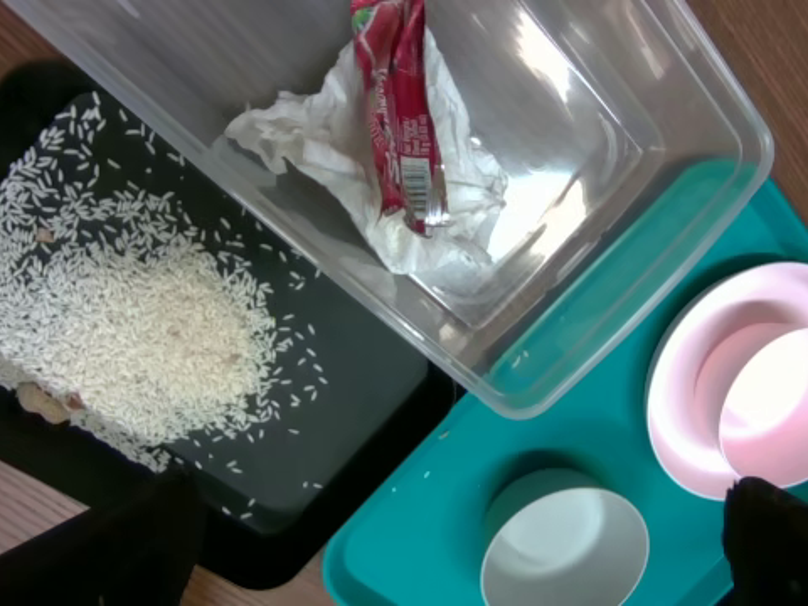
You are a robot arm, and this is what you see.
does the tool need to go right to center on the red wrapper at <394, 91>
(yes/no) No.
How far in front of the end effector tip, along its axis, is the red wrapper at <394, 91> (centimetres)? 21.8 cm.
